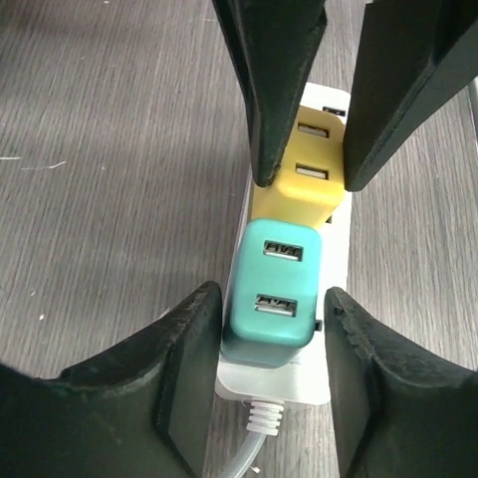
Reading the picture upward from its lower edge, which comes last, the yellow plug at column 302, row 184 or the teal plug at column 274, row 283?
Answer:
the yellow plug
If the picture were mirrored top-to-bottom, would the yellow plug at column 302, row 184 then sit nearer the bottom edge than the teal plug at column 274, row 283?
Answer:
yes
